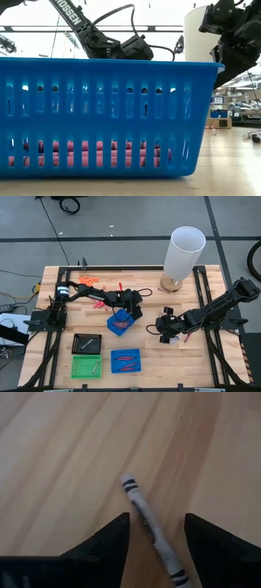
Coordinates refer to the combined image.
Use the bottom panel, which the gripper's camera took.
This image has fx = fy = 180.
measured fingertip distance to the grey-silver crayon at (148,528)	0.3 inches
